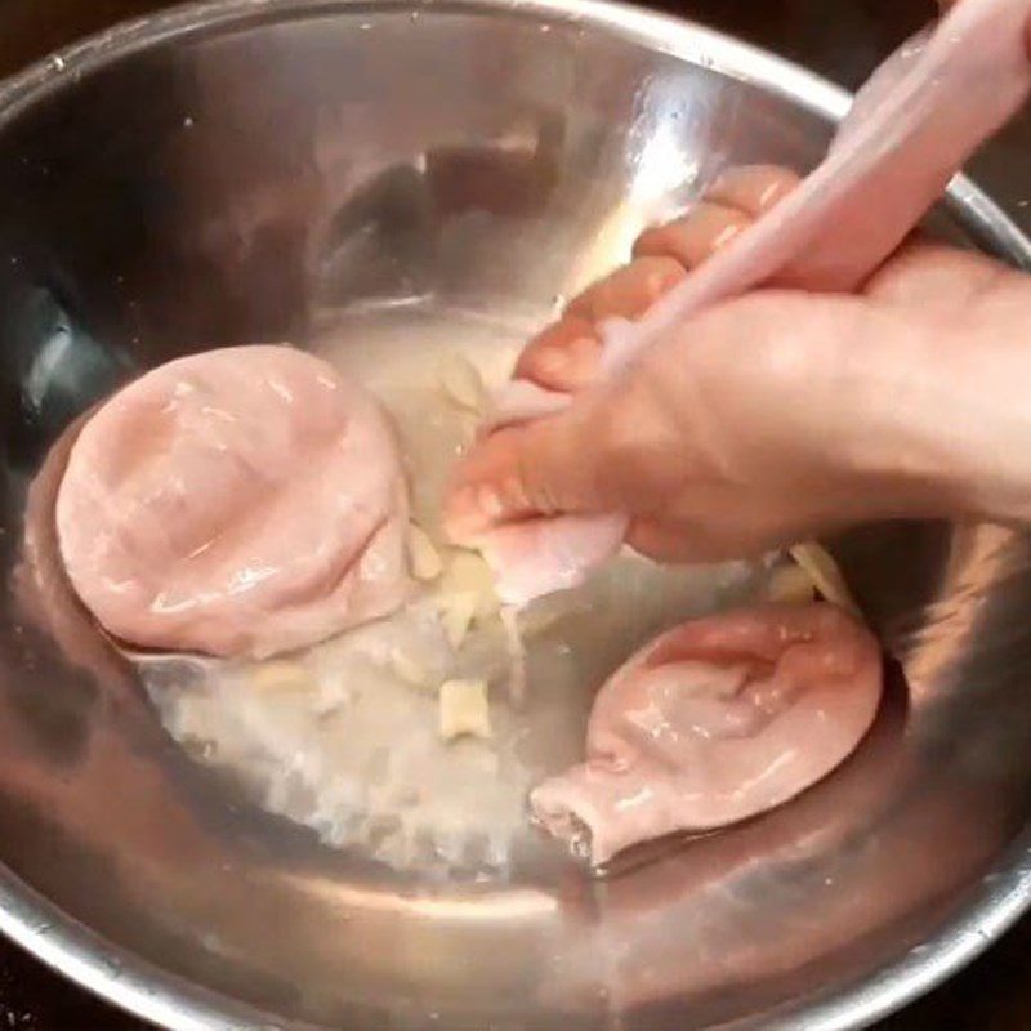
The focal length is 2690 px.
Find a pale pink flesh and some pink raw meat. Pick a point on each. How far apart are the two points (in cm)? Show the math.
Pale pink flesh: at (718, 726), depth ~ 86.4 cm
Pink raw meat: at (236, 505), depth ~ 90.3 cm
Difference across the image ~ 17.4 cm
Depth difference = 90.3 - 86.4 = 3.9 cm
Total distance = sqrt(difference across the image**2 + depth difference**2) = sqrt(17.4**2 + 3.9**2) = 17.8 cm
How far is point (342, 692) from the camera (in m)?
0.902
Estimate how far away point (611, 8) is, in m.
0.965
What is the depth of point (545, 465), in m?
0.847
